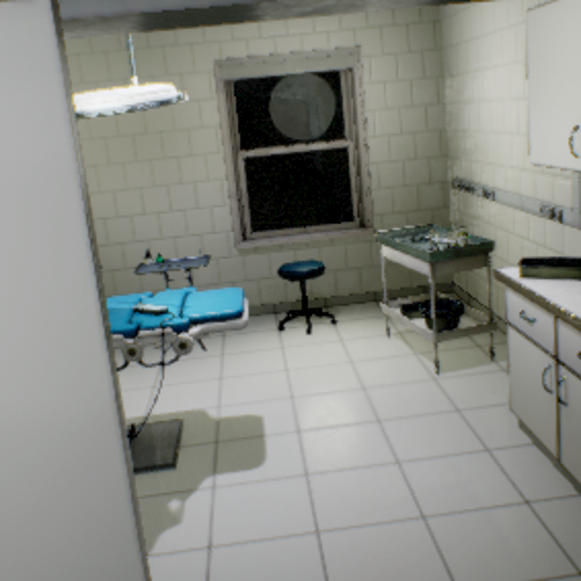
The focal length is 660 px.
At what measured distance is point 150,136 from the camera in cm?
597

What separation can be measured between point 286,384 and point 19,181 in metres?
3.81

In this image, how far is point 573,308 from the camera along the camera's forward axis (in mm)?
2862

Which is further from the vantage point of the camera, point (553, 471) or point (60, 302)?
point (553, 471)

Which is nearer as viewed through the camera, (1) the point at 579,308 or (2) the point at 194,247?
(1) the point at 579,308

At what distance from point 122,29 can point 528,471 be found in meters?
3.03

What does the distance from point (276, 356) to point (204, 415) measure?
3.53 feet

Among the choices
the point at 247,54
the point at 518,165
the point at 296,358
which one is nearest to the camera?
the point at 518,165

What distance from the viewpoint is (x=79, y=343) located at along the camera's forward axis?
117cm

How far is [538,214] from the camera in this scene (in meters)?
4.31

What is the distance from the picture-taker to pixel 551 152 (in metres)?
3.23

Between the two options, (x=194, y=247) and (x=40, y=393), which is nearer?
(x=40, y=393)

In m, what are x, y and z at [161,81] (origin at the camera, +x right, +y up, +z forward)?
(-1.17, 1.92, 5.85)

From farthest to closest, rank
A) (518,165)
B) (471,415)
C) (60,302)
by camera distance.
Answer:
(518,165) > (471,415) > (60,302)

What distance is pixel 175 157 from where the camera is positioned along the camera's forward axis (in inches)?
238

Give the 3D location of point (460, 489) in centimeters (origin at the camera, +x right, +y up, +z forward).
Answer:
(85, -98, 333)

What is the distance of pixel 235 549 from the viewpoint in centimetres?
307

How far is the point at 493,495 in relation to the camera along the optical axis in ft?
10.7

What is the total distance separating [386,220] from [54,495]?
5390 millimetres

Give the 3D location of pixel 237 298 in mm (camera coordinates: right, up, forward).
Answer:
(-310, -34, 3827)

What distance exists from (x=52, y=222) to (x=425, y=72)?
5521 mm

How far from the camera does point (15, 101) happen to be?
3.48ft

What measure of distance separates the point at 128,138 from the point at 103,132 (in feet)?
0.74
